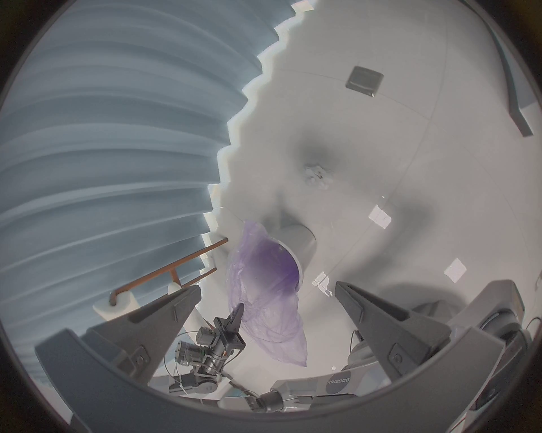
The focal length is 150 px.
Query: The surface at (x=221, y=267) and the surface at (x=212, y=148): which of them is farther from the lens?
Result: The surface at (x=221, y=267).
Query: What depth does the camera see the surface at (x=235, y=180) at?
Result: Approx. 0.786 m.
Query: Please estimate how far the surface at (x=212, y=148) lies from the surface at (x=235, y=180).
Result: Approx. 0.217 m.
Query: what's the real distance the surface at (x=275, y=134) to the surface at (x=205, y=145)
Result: Approx. 0.354 m.
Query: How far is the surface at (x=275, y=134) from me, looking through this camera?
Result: Approx. 0.602 m.
